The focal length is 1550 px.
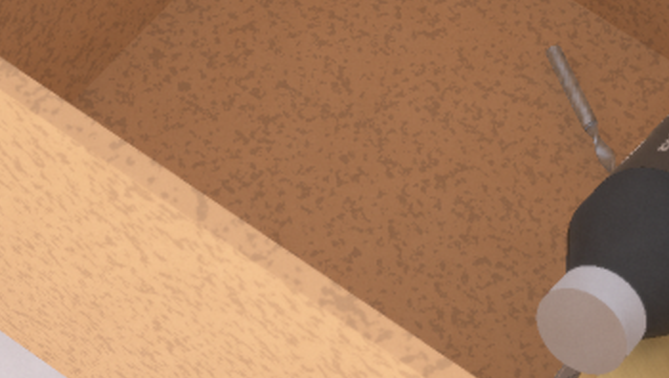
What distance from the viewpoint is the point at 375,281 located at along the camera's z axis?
23.34 inches

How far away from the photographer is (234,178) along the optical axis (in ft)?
2.010

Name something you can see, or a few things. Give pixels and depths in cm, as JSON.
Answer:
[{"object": "bottle", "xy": [654, 245], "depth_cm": 45.5}]

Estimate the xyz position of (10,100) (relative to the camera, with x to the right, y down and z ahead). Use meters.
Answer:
(-0.076, -0.021, 0.378)

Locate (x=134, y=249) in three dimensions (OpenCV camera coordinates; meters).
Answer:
(-0.051, 0.016, 0.406)

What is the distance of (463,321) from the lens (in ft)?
1.921

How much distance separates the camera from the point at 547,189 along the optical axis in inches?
24.11

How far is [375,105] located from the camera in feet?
2.064

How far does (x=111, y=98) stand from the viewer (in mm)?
628

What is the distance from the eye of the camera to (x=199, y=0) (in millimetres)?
651

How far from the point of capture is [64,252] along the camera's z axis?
45.1 centimetres
